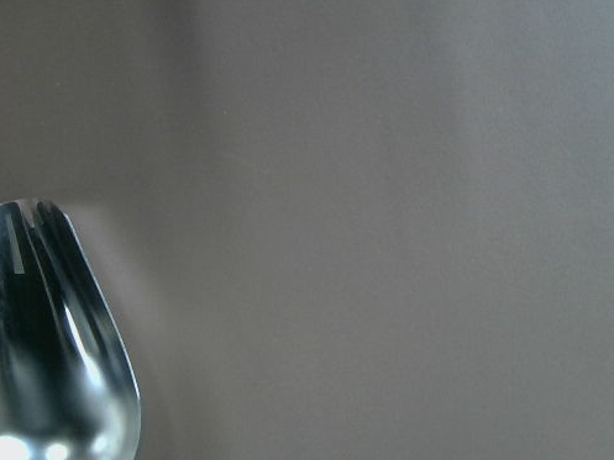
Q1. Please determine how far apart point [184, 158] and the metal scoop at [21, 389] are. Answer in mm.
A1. Estimated: 130 mm.

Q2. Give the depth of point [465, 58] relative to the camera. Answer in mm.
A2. I'd estimate 278 mm.

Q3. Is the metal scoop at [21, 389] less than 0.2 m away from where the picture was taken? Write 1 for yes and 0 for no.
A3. 0

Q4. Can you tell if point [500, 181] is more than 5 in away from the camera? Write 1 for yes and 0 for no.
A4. 1

